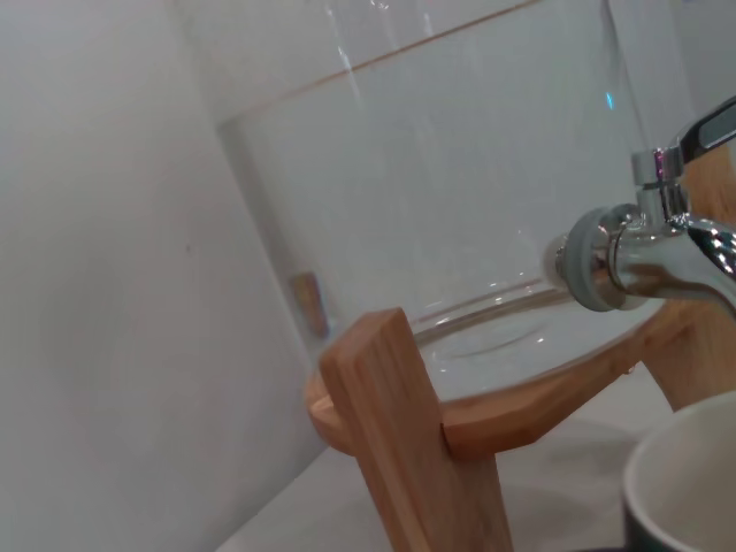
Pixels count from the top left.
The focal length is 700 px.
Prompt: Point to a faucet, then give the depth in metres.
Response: <661, 246>, 0.20 m

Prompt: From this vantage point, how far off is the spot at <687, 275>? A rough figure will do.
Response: 0.20 m

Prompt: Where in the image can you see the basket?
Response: I'd need a view that shows the basket, and this one doesn't.

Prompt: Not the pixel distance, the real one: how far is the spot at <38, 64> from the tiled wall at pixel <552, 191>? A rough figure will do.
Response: This image doesn't seem to have a tiled wall in it.

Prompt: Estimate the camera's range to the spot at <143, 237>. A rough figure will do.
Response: 0.39 m

